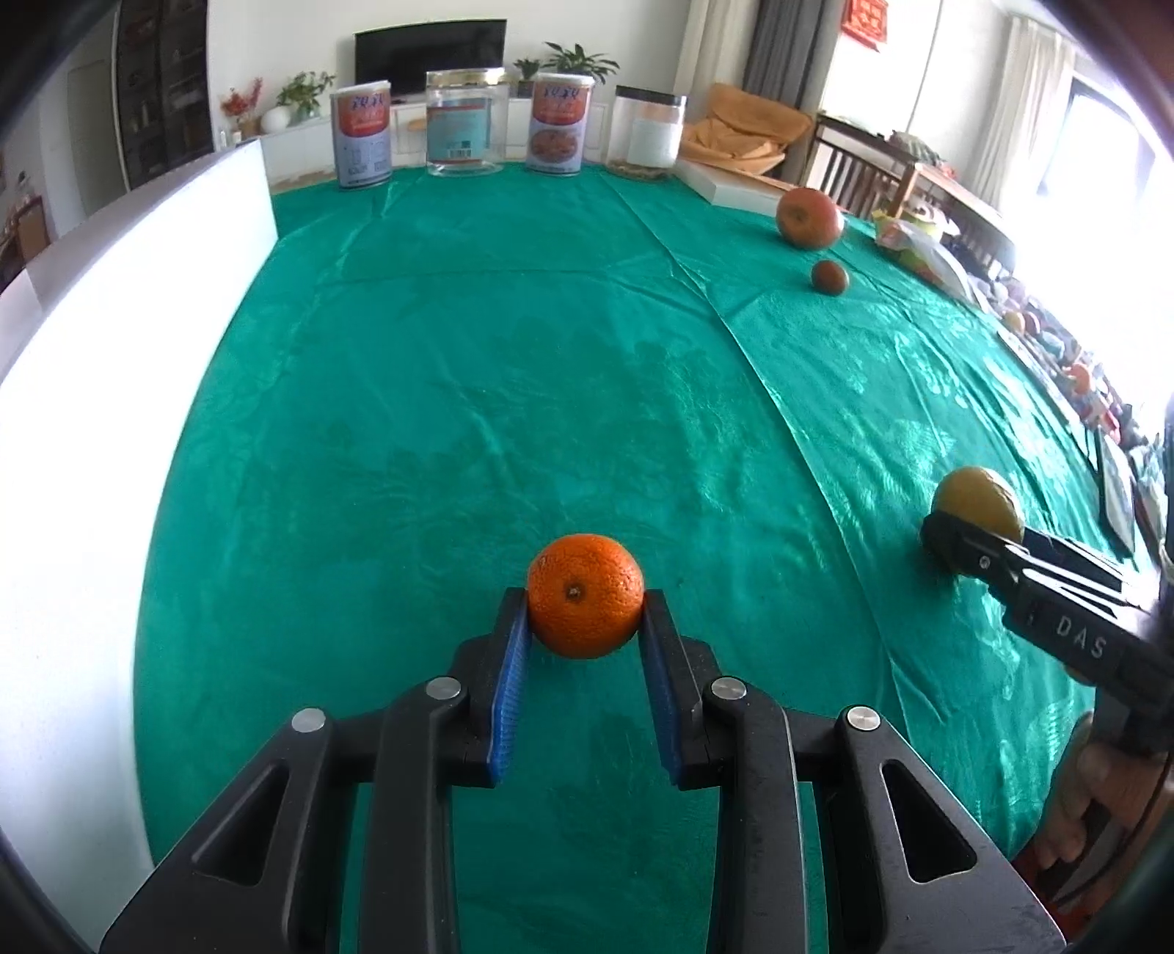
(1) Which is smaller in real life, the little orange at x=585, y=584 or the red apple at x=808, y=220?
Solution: little orange
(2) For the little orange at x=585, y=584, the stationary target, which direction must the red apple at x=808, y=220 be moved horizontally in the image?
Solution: left
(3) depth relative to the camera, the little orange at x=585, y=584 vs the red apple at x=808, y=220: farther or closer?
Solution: closer
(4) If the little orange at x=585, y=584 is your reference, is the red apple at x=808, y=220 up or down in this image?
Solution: up
